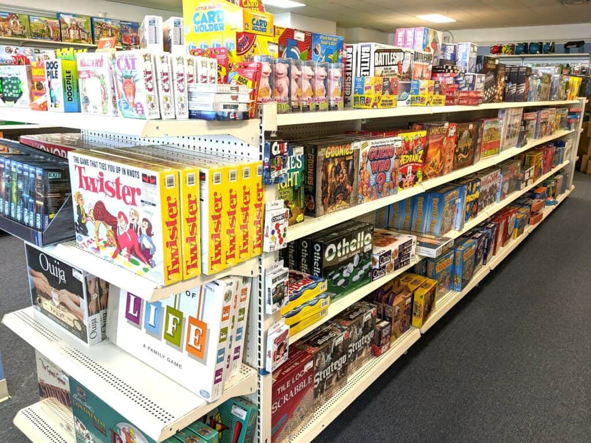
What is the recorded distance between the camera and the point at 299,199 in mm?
1695

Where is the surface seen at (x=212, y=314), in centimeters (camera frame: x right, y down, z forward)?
(-25, 28, 135)

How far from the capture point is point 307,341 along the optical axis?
196cm

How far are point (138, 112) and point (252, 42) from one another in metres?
0.52

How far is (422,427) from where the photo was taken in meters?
2.12

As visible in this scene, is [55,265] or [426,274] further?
[426,274]

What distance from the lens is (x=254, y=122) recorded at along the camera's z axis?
51.6 inches

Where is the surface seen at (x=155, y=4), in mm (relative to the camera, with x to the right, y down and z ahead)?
(-2628, -4081, 8500)

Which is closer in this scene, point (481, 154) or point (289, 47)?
point (289, 47)

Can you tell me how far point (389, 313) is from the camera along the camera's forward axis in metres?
2.46

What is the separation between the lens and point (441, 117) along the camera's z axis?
3279 mm

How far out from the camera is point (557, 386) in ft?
8.06

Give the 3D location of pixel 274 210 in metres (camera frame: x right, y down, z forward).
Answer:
(-0.07, -0.03, 1.41)

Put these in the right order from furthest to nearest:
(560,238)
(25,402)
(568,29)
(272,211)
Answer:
(568,29)
(560,238)
(25,402)
(272,211)

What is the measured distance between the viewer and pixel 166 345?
1.49m

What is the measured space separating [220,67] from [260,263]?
604 mm

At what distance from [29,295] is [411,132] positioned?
2.91 meters

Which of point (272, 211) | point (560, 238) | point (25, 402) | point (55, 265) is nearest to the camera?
point (272, 211)

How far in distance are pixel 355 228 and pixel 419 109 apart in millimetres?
710

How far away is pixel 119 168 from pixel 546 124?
4.90m

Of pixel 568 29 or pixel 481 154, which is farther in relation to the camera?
pixel 568 29

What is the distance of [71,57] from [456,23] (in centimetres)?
1160

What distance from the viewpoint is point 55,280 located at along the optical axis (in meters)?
1.70
